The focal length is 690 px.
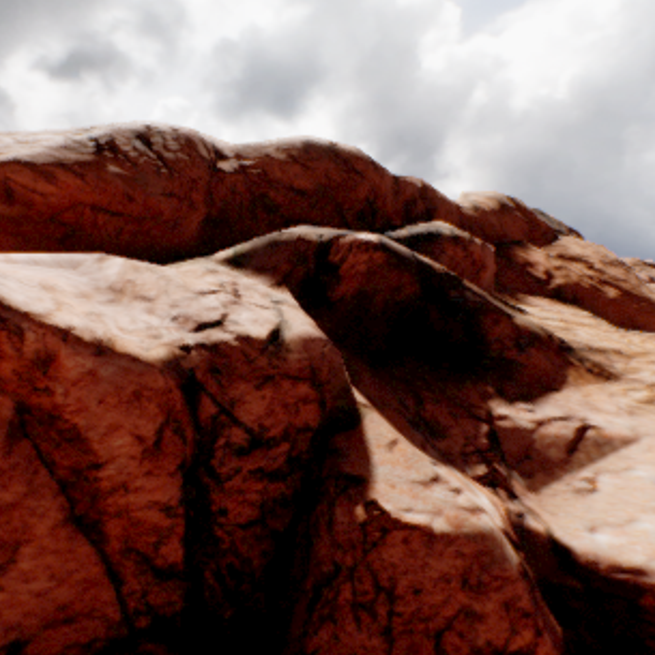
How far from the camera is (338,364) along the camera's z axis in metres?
17.5

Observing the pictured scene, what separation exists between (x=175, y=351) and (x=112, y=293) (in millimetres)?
3160

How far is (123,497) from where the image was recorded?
13.8 m

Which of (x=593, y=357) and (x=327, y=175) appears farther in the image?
(x=327, y=175)

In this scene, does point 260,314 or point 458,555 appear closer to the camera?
point 458,555

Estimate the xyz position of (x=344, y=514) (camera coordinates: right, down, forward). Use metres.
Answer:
(0.30, 3.99, 14.77)

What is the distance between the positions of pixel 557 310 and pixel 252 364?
18384 millimetres

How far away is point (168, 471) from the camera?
14.4 metres

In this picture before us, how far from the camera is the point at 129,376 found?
13876 mm

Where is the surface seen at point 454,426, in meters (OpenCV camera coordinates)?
(3.20, 2.59, 18.56)

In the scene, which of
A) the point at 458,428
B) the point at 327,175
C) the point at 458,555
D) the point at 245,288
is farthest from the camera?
the point at 327,175

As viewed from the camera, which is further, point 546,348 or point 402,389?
point 546,348

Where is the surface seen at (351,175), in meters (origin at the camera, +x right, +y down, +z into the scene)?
(0.78, -5.95, 27.39)

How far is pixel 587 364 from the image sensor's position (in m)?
23.2

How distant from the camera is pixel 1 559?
41.0 feet

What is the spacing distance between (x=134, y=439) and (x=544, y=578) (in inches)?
374

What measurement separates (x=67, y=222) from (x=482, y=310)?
13.9 meters

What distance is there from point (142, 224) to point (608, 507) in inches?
659

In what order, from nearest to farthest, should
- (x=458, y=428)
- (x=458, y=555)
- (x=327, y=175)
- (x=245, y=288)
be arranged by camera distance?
(x=458, y=555) < (x=458, y=428) < (x=245, y=288) < (x=327, y=175)

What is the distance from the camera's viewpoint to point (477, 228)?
32.9m

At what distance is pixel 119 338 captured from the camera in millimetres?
14442

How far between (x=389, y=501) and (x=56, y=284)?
30.3ft

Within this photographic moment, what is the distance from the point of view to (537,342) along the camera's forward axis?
23.1m
